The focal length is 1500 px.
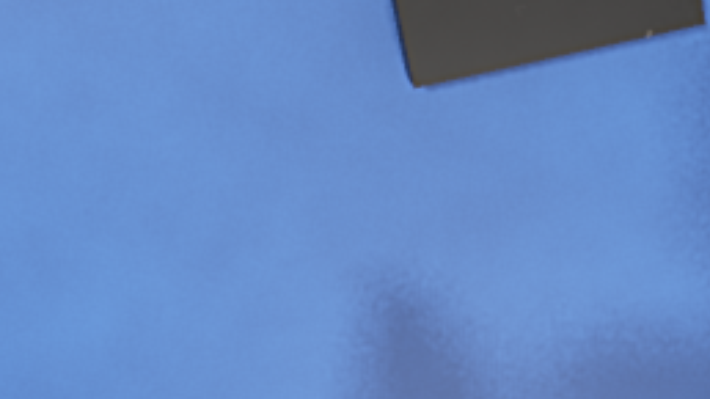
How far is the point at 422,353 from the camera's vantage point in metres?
0.330

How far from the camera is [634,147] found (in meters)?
0.321

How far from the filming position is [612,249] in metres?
0.327

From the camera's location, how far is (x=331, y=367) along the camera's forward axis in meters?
0.330

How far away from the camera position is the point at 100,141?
31.1cm

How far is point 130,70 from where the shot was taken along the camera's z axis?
1.009 feet
